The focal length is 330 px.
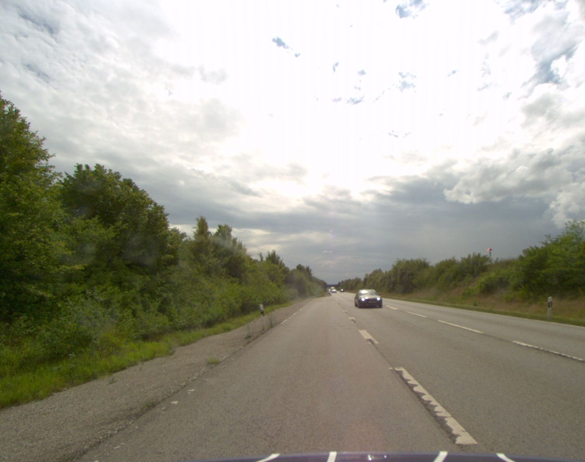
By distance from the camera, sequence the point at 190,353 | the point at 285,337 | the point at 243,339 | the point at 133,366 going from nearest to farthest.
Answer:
the point at 133,366, the point at 190,353, the point at 285,337, the point at 243,339

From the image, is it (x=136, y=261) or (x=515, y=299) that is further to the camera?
(x=515, y=299)

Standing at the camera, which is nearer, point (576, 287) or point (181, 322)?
point (181, 322)

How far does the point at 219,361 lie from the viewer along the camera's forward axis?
8.23m

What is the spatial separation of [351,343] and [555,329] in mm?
7403

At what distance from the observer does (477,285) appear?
28934 mm

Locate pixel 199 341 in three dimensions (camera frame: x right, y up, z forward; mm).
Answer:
(-3601, -4415, 12890)

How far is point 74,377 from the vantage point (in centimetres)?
724

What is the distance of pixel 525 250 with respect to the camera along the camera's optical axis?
71.6 feet

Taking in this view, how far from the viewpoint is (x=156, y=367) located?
8.62 meters

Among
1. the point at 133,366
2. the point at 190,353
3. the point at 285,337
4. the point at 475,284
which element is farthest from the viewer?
the point at 475,284

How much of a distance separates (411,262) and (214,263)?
38735 millimetres

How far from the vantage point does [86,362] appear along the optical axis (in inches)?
312

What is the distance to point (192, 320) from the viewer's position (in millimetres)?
14773

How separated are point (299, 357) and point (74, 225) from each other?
8770mm

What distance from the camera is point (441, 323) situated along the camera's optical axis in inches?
519

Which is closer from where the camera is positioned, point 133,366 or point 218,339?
point 133,366

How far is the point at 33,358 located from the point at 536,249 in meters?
26.2

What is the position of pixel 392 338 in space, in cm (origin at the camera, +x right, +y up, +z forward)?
(330, -351, 994)

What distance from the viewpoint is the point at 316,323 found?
612 inches

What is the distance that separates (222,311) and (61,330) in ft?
35.2

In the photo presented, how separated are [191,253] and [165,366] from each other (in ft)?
54.7

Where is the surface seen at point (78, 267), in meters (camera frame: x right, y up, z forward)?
(-6.64, -1.26, 11.20)
